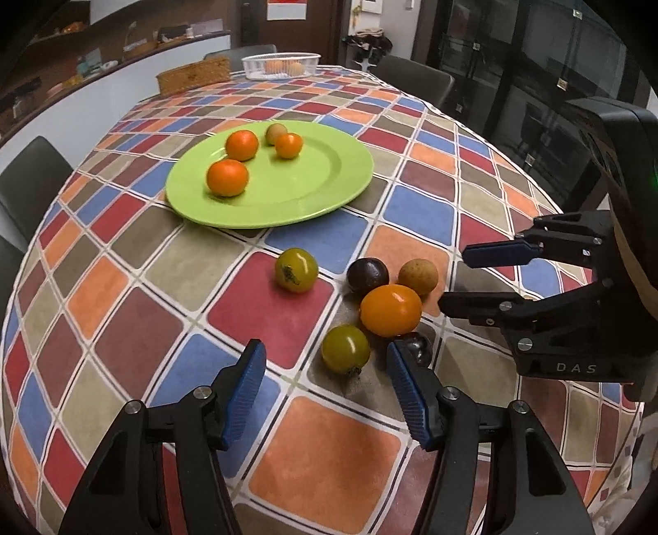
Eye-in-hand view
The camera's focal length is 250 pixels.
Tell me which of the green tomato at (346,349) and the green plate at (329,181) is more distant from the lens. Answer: Looks like the green plate.
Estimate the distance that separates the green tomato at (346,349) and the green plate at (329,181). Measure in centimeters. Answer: Best guess: 17.2 cm.
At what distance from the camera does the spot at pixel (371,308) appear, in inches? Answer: Depth: 5.7 in.
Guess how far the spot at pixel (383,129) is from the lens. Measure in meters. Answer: Somewhere near 0.355 m.
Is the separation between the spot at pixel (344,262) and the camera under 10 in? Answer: Yes.
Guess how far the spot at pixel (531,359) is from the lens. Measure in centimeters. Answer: 7.7 cm from the camera.
